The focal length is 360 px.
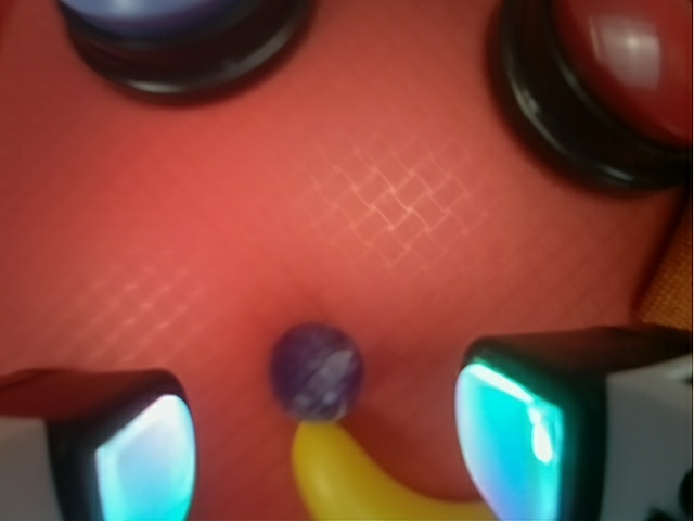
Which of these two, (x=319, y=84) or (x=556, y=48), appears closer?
(x=556, y=48)

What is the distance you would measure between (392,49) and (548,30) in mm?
45

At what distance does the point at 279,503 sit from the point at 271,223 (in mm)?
86

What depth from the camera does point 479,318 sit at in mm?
108

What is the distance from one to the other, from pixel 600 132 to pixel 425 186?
0.05 meters

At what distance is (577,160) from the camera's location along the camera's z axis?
0.10 metres

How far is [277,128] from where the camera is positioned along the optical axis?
11.0cm

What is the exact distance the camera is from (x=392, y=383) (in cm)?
10.7

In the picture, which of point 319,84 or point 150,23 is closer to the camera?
point 150,23

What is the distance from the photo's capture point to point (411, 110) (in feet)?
0.36

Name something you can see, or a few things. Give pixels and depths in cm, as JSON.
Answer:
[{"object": "ball", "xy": [316, 370], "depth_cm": 8.4}, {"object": "banana", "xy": [368, 483], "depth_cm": 9.1}]

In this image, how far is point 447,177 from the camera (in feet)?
0.36

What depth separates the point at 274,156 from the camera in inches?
4.34

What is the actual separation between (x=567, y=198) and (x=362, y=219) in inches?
2.56

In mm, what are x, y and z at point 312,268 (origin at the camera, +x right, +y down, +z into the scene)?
(-5, 1, 109)

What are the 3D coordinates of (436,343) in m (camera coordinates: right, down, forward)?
(0.032, 0.023, 0.107)

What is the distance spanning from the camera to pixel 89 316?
10.9 centimetres
